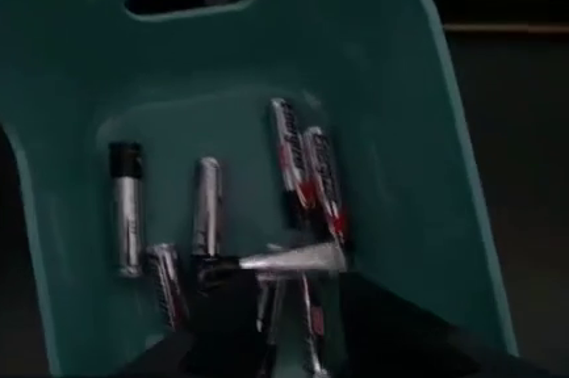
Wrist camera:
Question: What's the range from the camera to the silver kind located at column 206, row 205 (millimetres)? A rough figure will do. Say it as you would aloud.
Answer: one hundred forty millimetres

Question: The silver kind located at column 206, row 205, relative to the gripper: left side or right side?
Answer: left

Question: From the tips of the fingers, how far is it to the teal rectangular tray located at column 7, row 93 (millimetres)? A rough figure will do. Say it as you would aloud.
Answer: eighty-seven millimetres

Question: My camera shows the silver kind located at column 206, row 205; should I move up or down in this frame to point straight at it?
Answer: up

